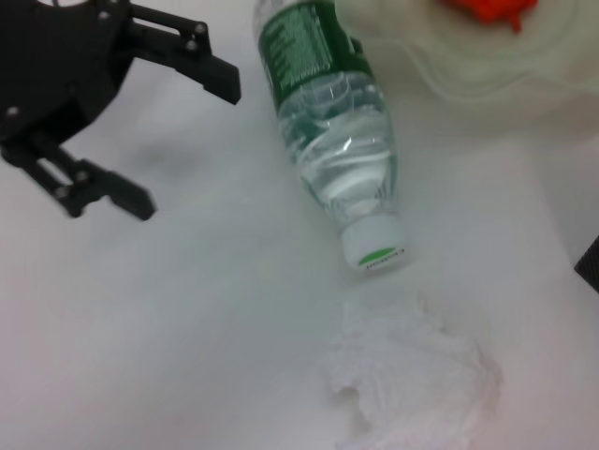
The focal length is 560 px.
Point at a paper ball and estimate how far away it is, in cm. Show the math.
Pixel: (411, 376)
Endpoints: (324, 372), (499, 372)
Size in pixels = 499 − 324 = 175 px
Actual size ≈ 8.5 cm
Depth = focal length × actual size ÷ size in pixels = 560 × 8.5 ÷ 175 = 27.2 cm
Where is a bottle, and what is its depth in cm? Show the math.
Pixel: (332, 123)
Endpoints: (284, 144), (388, 116)
Size in pixels = √((388 − 284)² + (144 − 116)²) = 108 px
Actual size ≈ 5.5 cm
Depth = focal length × actual size ÷ size in pixels = 560 × 5.5 ÷ 108 = 28.5 cm
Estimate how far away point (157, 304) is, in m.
0.320
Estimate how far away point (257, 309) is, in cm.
30.8
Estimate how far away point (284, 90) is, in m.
0.294
